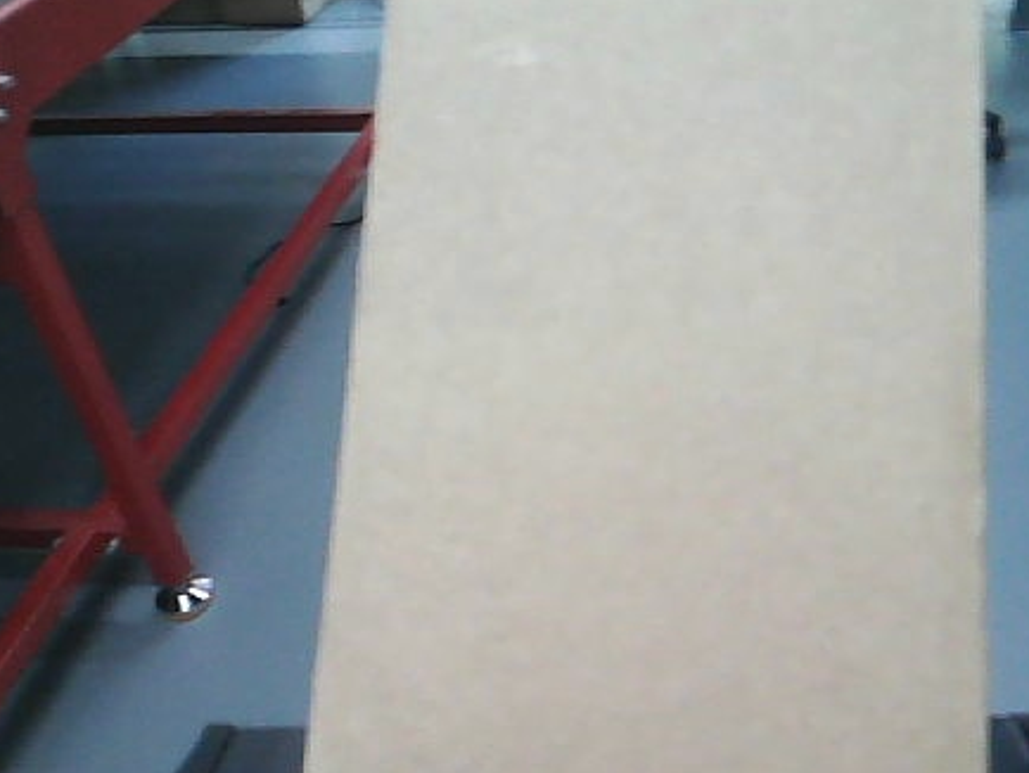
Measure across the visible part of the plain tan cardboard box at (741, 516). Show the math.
True size ≈ 4.7 cm
Endpoints: (337, 516), (980, 516)
Size in pixels = 980 − 337 = 643 px
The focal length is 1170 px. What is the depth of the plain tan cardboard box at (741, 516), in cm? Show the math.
Distance = focal length × true size ÷ size in pixels = 1170 × 4.7 ÷ 643 = 8.6 cm
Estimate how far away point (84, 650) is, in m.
1.612
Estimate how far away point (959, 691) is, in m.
0.083
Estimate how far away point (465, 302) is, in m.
0.089
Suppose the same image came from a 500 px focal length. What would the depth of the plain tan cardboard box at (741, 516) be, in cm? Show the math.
Distance = focal length × true size ÷ size in pixels = 500 × 4.7 ÷ 643 = 3.7 cm
